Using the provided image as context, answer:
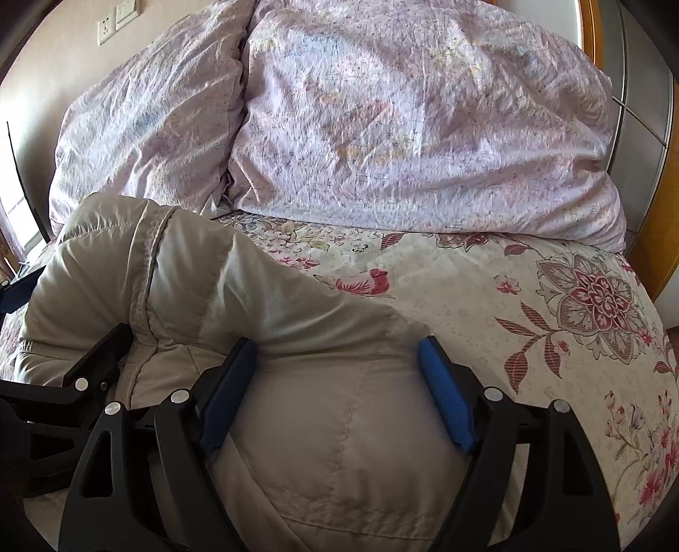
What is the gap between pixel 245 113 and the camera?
0.908 ft

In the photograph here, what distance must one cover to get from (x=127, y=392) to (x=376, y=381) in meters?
0.113

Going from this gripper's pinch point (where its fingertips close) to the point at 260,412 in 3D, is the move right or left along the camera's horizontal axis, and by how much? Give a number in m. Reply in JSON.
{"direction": "left", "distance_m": 0.032}

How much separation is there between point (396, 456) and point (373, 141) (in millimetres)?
256

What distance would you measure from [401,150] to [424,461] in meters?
0.252

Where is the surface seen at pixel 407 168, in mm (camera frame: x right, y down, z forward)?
(67, -107, 236)

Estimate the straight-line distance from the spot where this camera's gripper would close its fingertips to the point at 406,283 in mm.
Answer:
99

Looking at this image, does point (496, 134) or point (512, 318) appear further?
point (496, 134)

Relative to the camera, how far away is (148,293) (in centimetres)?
10.3

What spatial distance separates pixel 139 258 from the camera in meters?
0.103

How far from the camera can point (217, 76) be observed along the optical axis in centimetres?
23.3

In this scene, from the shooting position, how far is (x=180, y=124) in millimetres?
245

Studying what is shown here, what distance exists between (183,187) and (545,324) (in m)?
0.408

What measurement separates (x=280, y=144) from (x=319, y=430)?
0.281 metres

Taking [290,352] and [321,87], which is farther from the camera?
[321,87]

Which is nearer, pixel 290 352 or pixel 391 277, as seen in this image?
pixel 290 352

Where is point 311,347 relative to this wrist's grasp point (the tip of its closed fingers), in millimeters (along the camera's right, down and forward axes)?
(-13, -5, -17)

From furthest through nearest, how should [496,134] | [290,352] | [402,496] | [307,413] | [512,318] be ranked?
[496,134] > [512,318] > [290,352] > [307,413] > [402,496]

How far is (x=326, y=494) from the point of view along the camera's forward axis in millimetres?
69

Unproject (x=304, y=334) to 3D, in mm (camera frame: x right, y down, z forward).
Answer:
(-15, 25, 111)

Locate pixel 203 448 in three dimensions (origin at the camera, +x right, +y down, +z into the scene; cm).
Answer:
(-3.8, 4.8, 5.5)

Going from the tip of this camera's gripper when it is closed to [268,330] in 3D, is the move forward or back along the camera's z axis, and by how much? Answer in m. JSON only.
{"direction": "back", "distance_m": 0.020}

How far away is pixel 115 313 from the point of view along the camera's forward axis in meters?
0.102

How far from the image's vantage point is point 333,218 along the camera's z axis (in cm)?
26.8

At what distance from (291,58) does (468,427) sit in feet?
1.138

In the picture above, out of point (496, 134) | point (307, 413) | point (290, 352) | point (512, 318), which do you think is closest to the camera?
point (307, 413)

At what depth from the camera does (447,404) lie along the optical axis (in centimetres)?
8.0
